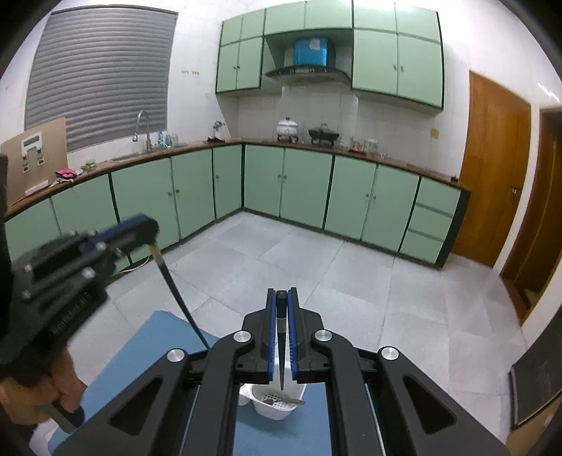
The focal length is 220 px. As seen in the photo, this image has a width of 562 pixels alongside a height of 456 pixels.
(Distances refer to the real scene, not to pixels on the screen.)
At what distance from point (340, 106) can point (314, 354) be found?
2.408 meters

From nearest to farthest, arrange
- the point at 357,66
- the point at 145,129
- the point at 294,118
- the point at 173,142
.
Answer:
the point at 357,66
the point at 145,129
the point at 173,142
the point at 294,118

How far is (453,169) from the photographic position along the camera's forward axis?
5.167 feet

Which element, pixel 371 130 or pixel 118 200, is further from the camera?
pixel 371 130

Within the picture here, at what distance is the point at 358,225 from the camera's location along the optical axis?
182.4 centimetres

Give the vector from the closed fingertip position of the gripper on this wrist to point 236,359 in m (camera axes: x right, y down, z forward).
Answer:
(-0.018, 0.008, -0.060)

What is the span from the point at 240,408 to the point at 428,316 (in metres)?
1.358

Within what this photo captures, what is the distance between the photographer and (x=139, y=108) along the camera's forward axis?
4.463 feet

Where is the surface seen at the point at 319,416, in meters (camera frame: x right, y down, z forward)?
(0.072, 0.337, 0.299)

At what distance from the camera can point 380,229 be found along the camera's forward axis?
173.2 cm

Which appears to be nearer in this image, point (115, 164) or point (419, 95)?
point (115, 164)

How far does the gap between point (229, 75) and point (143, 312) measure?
2.410 meters

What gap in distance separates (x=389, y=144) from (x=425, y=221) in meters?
0.891

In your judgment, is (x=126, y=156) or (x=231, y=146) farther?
(x=231, y=146)

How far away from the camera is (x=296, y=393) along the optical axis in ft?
0.836

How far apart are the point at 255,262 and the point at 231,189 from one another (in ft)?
3.037

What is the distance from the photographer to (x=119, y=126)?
1.274 m

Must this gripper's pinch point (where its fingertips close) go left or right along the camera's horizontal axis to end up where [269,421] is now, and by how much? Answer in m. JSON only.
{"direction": "left", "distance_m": 0.023}

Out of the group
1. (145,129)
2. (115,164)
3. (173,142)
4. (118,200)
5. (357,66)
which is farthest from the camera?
(173,142)

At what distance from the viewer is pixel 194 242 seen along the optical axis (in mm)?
1767

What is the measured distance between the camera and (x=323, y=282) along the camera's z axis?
142.8cm

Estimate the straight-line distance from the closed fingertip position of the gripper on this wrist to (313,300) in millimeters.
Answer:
1211

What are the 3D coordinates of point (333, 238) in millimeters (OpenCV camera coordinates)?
(496, -2, 1992)

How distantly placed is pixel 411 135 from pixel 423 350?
74.81 inches

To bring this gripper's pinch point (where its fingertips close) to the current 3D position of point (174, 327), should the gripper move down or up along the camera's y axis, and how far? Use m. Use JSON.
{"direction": "down", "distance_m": 0.184}

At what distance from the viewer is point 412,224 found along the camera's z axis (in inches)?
61.60

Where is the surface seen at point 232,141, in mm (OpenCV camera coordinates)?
(-480, -956, 1937)
